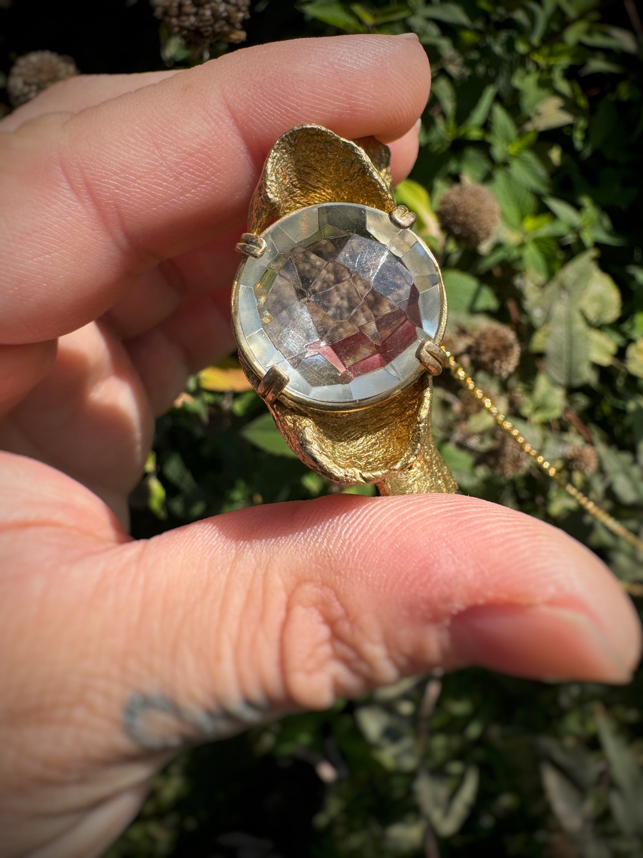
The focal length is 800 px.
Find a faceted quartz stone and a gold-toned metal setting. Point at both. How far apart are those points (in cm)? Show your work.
Faceted quartz stone: pixel (338, 304), depth ≈ 8.5 cm
Gold-toned metal setting: pixel (376, 424), depth ≈ 8.5 cm
Difference in the image plane ≈ 1.3 cm
Depth difference = 8.5 - 8.5 = 0.0 cm
Straight-line distance = √(difference in the image plane² + depth difference²) = √(1.3² + 0.0²) = 1.3 cm
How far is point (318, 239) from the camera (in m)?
0.085
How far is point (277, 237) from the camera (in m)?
0.084
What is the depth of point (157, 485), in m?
0.126
